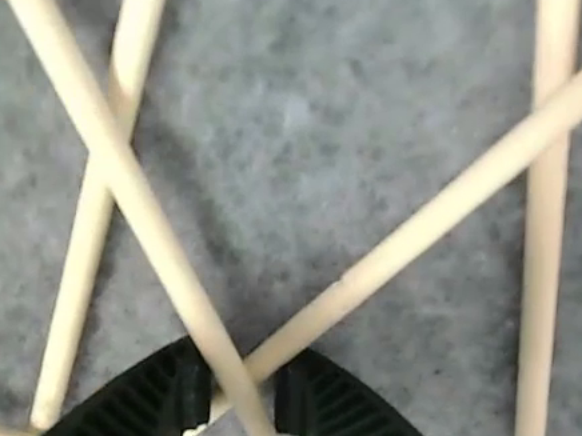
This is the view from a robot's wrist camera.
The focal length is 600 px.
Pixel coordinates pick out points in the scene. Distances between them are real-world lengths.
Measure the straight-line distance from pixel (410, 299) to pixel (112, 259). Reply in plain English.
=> They're about 2.2 in apart.
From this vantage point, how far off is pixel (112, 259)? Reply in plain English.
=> It's 4.3 in away.
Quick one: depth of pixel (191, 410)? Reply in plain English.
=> It's 4.3 in away.
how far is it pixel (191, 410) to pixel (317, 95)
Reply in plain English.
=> About 2.4 in apart.
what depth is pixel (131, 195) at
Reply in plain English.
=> About 4.0 in.
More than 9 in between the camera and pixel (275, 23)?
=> No
